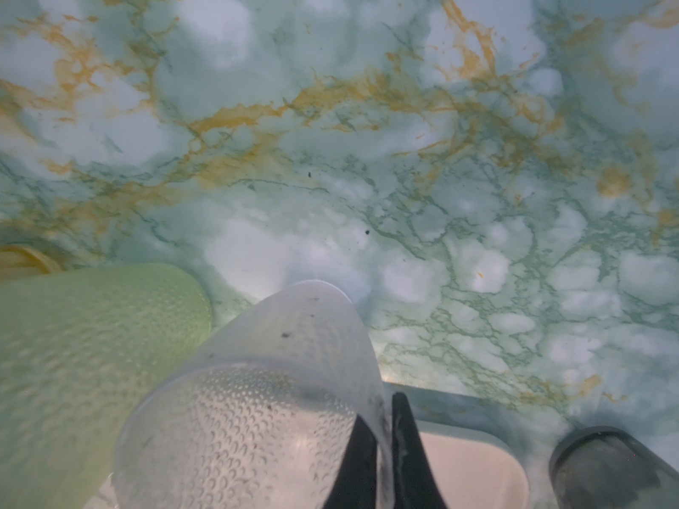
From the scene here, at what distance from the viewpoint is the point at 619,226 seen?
0.121 metres

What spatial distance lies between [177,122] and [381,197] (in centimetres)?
10.1

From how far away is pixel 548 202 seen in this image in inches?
4.88

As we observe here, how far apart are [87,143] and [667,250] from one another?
28.6cm

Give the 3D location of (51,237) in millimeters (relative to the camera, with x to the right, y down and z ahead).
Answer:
(-145, -9, 169)

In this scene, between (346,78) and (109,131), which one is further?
(109,131)

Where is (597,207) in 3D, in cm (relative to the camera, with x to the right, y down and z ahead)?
(12.3, -2.1, 12.1)

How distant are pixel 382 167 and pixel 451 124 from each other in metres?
0.036

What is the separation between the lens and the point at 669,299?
0.407 feet

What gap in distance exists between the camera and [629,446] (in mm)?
129

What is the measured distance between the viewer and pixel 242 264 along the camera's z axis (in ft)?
0.511

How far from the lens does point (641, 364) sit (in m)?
0.134

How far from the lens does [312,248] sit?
0.148 m

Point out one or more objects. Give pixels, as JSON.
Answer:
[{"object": "frosted tumbler", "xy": [253, 423]}]

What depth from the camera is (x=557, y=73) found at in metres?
0.111

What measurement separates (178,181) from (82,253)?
2.56 inches

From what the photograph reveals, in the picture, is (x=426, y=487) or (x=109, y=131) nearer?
(x=426, y=487)

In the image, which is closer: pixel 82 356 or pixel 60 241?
pixel 82 356
